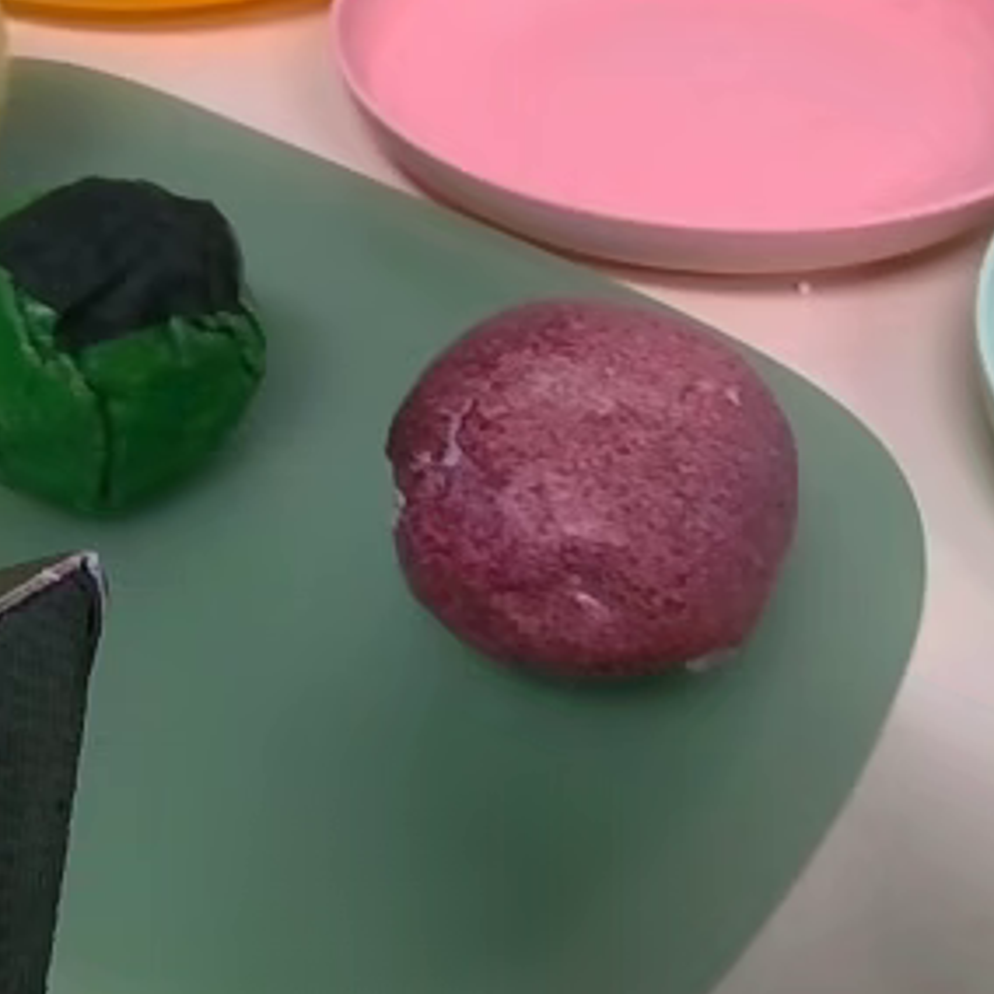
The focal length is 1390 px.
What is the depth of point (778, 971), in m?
0.189
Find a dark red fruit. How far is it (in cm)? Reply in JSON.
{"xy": [589, 456], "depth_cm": 19.2}
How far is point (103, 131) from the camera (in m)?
0.351
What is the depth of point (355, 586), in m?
0.238
